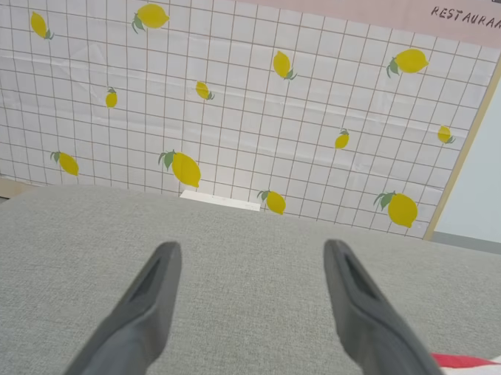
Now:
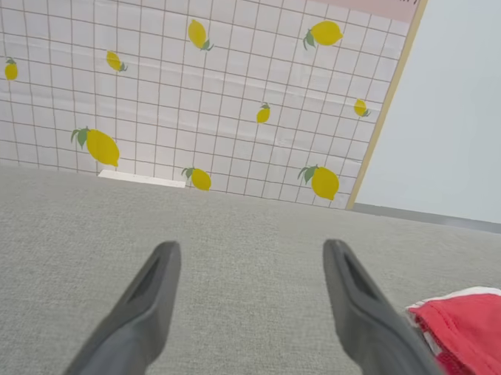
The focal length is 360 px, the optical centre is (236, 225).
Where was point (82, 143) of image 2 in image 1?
[168, 165]
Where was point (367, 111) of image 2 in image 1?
[451, 138]
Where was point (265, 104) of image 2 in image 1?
[344, 130]
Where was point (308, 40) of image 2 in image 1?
[392, 68]
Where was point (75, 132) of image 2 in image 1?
[162, 155]
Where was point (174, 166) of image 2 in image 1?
[250, 189]
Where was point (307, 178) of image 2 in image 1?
[383, 204]
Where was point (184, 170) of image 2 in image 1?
[260, 193]
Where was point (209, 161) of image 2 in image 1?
[285, 184]
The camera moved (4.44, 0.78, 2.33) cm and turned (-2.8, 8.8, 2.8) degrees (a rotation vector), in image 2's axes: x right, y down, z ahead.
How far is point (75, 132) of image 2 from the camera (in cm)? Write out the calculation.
In image 1: (162, 155)
Lens distortion: small
Corrected for the turn = (162, 155) rotated by (2.8, -8.8, -2.8) degrees = (97, 138)
Parallax in x = 97 − 75 = 22 px
Pixels from centre = 97 − 236 = -139 px
Depth = (focal length × move right − pixels from centre × move ahead) ÷ parallax = (360 × 4.44 − (-139) × 2.33) ÷ 22 = (1598.4 − (-323.87)) ÷ 22 = 1922.27 ÷ 22 = 87.4 cm
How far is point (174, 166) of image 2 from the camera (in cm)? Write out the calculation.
In image 1: (250, 189)
Lens distortion: small
Corrected for the turn = (250, 189) rotated by (2.8, -8.8, -2.8) degrees = (192, 172)
Parallax in x = 192 − 174 = 18 px
Pixels from centre = 192 − 236 = -44 px
Depth = (focal length × move right − pixels from centre × move ahead) ÷ parallax = (360 × 4.44 − (-44) × 2.33) ÷ 18 = (1598.4 − (-102.52)) ÷ 18 = 1700.92 ÷ 18 = 94.5 cm
